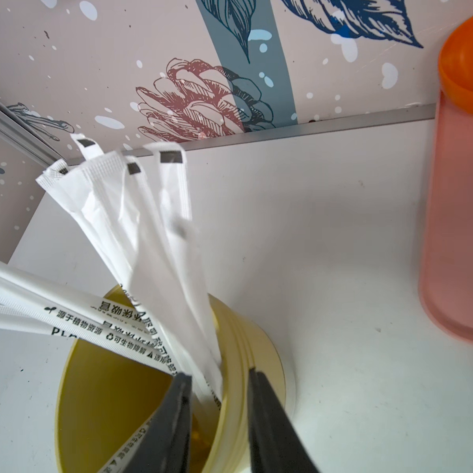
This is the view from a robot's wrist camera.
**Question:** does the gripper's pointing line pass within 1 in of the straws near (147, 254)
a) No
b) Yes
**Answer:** a) No

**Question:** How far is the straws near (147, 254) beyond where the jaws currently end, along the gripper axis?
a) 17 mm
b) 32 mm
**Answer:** b) 32 mm

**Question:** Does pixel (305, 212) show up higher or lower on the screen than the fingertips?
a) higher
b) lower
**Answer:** a) higher

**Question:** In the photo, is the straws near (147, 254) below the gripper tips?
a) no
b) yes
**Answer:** a) no

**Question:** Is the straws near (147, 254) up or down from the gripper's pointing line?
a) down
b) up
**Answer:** b) up

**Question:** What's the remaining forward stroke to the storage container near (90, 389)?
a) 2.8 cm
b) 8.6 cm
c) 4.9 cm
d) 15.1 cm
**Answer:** c) 4.9 cm

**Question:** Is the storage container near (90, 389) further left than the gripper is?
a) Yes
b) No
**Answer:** a) Yes

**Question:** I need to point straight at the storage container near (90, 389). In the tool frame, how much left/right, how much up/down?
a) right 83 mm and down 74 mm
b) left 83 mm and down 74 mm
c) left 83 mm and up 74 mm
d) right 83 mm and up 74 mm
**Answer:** b) left 83 mm and down 74 mm

